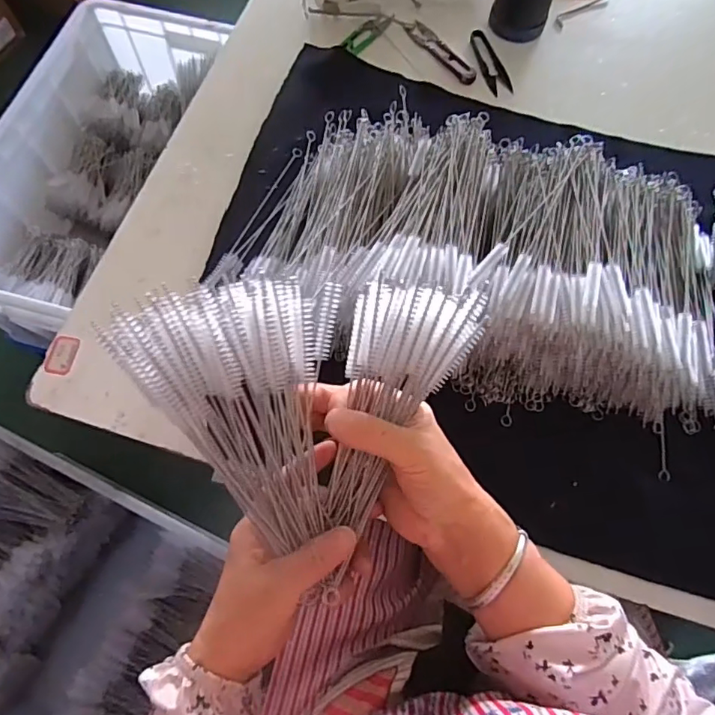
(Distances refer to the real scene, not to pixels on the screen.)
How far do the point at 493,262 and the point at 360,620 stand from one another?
329 millimetres

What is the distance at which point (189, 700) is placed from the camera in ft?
0.986

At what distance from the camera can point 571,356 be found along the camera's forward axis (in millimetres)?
414

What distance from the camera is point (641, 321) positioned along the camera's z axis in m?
0.396

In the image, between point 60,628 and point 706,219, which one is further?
point 60,628

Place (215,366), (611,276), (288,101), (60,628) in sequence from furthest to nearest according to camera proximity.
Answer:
(60,628) > (288,101) > (611,276) > (215,366)

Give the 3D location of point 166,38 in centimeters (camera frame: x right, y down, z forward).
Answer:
(-34.9, -58.4, 96.4)

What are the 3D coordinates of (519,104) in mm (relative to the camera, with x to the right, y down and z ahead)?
(188, -294, 612)

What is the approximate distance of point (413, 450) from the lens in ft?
1.010

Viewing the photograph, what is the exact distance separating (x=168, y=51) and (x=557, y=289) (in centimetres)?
94.1

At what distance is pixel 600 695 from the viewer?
30.0 centimetres

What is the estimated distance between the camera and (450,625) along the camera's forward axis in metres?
0.402

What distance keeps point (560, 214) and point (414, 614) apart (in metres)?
0.387

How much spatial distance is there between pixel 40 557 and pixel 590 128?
1031 mm

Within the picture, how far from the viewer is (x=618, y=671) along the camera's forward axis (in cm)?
30.2

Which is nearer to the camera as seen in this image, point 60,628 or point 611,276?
point 611,276

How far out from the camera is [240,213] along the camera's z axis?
0.545 m

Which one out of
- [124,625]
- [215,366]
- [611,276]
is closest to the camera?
[215,366]

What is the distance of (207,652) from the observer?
0.314 meters

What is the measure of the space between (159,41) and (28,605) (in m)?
1.033

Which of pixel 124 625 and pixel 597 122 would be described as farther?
pixel 124 625

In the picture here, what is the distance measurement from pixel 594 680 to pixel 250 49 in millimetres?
696

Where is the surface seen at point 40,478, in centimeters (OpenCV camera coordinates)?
(-53.5, 20.5, 89.0)
